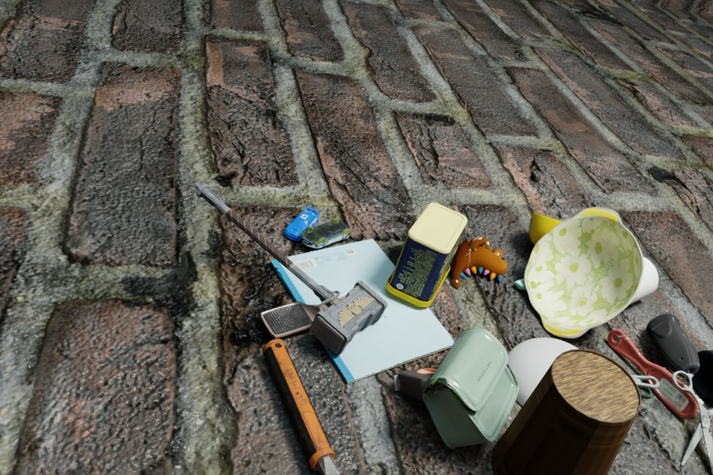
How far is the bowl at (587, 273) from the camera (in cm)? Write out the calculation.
Edge pixels: (533, 213), (605, 323)
Actual size parallel to the image plane: about 20.8 cm
Apparent size = sqrt((605 - 533)^2 + (323 - 213)^2) = 131 px
Focal length: about 630 px
Distance = focal length * actual size / apparent size = 630 * 20.8 / 131 = 100.0 cm
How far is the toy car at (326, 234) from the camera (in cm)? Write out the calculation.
Edge pixels: (302, 241), (348, 227)
Actual size parallel to the image plane: about 7.9 cm
Apparent size = sqrt((348 - 302)^2 + (241 - 227)^2) = 48 px
Distance = focal length * actual size / apparent size = 630 * 7.9 / 48 = 103.7 cm
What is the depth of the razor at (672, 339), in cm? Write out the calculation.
Edge pixels: (656, 316), (694, 373)
Actual size parallel to the image plane: about 10.4 cm
Apparent size = sqrt((694 - 656)^2 + (373 - 316)^2) = 69 px
Distance = focal length * actual size / apparent size = 630 * 10.4 / 69 = 95.0 cm
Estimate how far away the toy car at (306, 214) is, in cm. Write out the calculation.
Edge pixels: (322, 185), (284, 234)
Actual size parallel to the image plane: about 10.1 cm
Apparent size = sqrt((322 - 284)^2 + (234 - 185)^2) = 62 px
Distance = focal length * actual size / apparent size = 630 * 10.1 / 62 = 102.6 cm
